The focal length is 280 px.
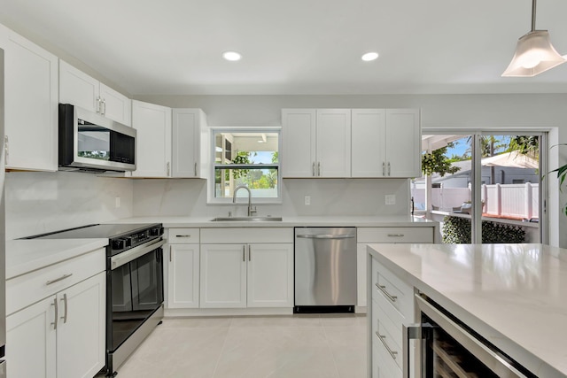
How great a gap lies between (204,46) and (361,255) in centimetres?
239

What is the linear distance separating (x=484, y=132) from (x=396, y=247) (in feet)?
9.62

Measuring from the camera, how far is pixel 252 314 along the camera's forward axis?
276 centimetres

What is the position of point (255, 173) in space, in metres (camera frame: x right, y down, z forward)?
(-0.35, -0.20, 3.50)

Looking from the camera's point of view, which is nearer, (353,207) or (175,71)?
(175,71)

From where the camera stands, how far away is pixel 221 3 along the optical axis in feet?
5.90

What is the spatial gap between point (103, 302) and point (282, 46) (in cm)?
232

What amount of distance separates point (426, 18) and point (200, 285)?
9.53ft

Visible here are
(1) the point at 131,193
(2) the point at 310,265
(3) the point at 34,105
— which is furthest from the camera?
(1) the point at 131,193

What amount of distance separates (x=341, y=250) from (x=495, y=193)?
229 cm

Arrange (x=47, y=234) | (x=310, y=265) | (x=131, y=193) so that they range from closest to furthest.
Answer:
(x=47, y=234) → (x=310, y=265) → (x=131, y=193)

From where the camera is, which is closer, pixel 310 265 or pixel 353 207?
pixel 310 265

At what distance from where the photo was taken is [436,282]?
93 cm

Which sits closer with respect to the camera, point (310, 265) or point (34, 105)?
point (34, 105)

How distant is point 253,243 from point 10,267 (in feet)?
5.86

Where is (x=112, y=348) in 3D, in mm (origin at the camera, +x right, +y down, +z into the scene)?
(-1147, 1067, 1854)

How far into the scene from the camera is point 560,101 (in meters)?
3.36

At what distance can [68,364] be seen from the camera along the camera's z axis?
1518 millimetres

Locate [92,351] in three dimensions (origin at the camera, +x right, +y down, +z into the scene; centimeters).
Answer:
(-118, 101, 171)

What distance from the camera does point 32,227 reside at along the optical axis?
77.4 inches

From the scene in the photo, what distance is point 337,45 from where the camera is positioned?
7.61 feet

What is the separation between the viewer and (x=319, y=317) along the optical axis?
2736 millimetres

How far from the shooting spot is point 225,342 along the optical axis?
2305 mm
